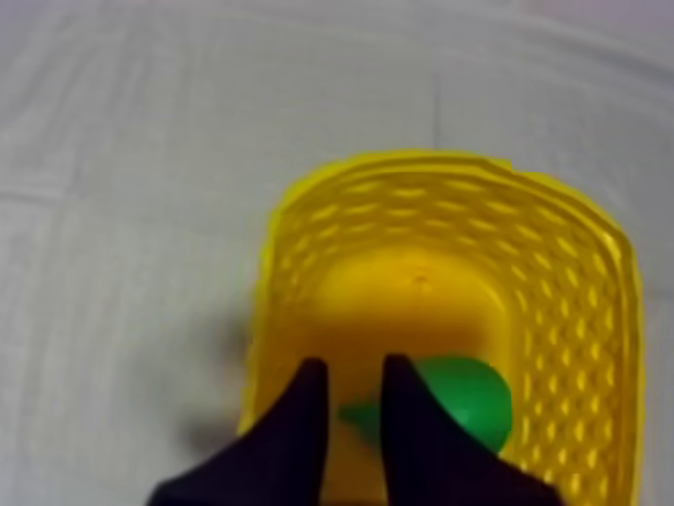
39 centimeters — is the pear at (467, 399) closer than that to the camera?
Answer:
yes
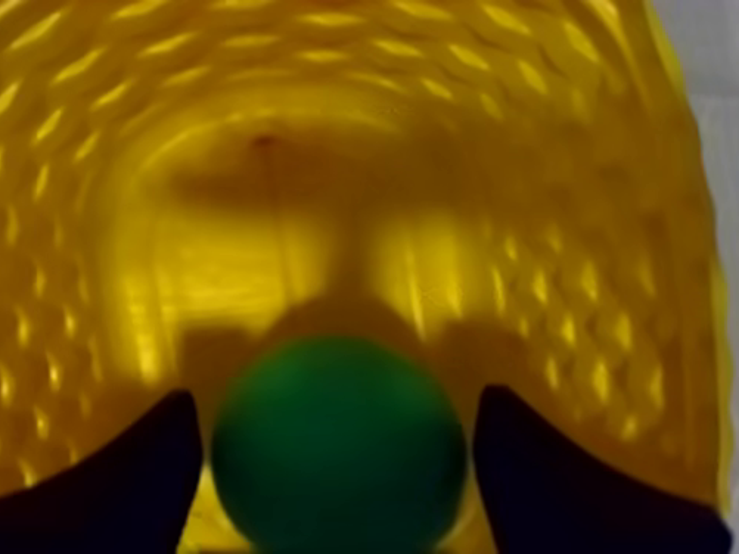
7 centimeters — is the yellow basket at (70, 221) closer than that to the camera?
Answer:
no
